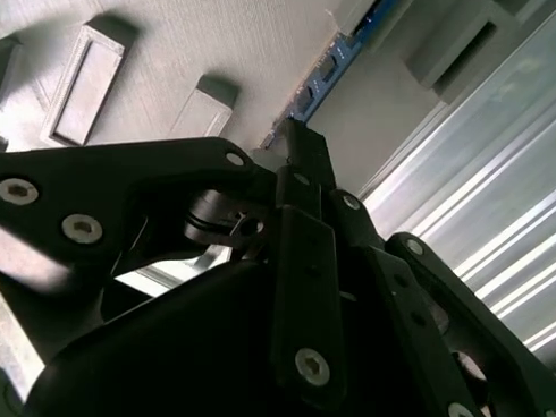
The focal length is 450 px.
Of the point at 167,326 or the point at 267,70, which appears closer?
the point at 167,326

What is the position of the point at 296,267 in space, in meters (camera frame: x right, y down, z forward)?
(0.004, 0.011, 0.087)

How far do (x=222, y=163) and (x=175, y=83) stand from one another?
0.087 m

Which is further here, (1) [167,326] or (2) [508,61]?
(2) [508,61]

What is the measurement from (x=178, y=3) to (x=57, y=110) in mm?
66

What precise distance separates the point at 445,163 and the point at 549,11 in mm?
73

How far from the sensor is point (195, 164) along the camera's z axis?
0.106m

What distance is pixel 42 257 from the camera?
6.8cm

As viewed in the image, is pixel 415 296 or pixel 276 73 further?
pixel 276 73

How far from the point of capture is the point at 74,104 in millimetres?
179

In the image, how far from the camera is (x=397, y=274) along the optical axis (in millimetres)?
101

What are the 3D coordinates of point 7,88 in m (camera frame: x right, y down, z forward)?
(-0.116, -0.051, 0.186)

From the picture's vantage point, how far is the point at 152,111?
19.1 centimetres

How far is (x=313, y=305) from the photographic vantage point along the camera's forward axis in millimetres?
80

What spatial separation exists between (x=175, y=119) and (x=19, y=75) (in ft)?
0.221

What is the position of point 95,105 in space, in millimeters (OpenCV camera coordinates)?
(-75, -42, 180)

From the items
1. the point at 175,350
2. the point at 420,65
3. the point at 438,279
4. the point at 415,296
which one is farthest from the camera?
the point at 420,65

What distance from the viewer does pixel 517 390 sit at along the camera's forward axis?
9.3 centimetres

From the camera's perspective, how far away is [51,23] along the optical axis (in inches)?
6.65

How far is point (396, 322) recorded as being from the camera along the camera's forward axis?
0.281 feet

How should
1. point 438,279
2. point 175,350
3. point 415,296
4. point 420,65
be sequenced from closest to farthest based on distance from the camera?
point 175,350, point 415,296, point 438,279, point 420,65

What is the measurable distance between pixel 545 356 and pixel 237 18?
27.3cm

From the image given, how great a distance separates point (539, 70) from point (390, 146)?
6.7 centimetres
